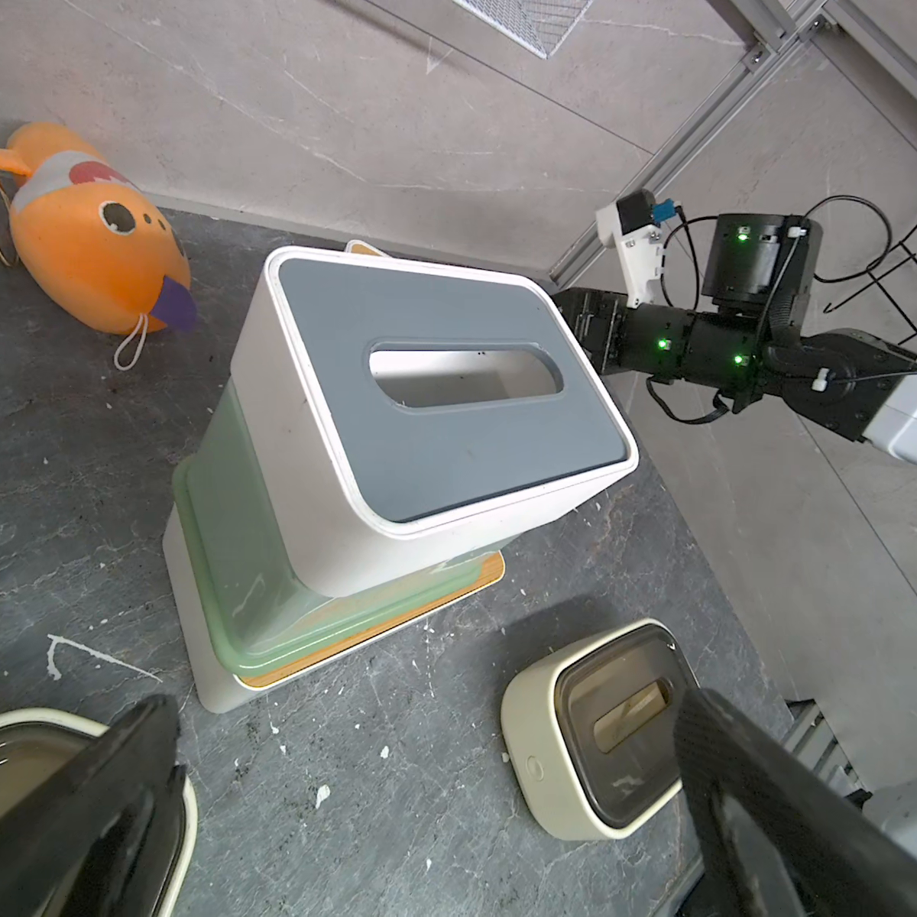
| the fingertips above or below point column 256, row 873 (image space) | above |
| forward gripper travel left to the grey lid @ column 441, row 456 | 0.109m |
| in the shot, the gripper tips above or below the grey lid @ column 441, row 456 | below |
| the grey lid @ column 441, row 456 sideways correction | 0.004m to the right |
